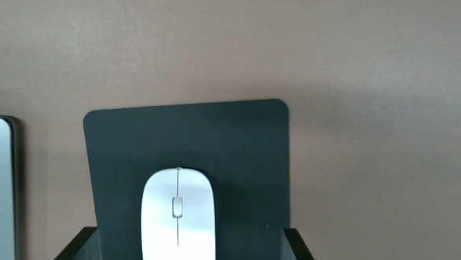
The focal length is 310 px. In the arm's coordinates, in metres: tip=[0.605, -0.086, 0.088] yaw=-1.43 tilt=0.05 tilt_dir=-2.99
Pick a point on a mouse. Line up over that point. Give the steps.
Mouse: pixel (178, 198)
Where the gripper would land: (196, 194)
Offset right in the image ≈ -0.014 m
Offset up in the image ≈ -0.002 m
Image right, in the arm's axes = (cos(yaw), sin(yaw)) = (cos(-1.43), sin(-1.43)) = (0.140, -0.990)
Image up, in the arm's axes = (-sin(yaw), cos(yaw)) = (0.990, 0.140)
Move = offset right × image right + offset up × image up = -0.014 × (0.140, -0.990) + (-0.002) × (0.990, 0.140) = (-0.004, 0.014) m
Target = tip + move = (0.605, -0.086) + (-0.004, 0.014) = (0.601, -0.072) m
Length of the move = √((-0.004)² + 0.014²) = 0.015 m
Already lined up (within 0.02 m)? 0.015 < 0.02, so yes
